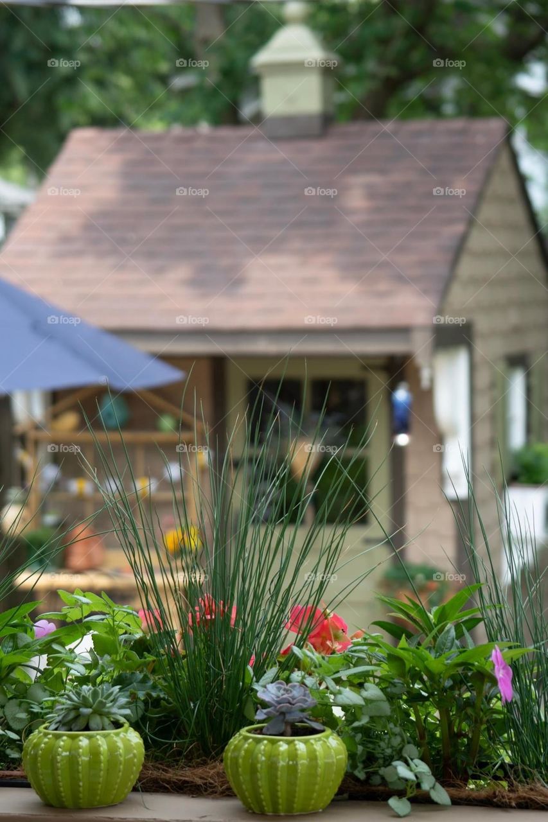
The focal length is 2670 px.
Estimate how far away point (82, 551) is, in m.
7.805
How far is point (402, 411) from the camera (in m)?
8.212
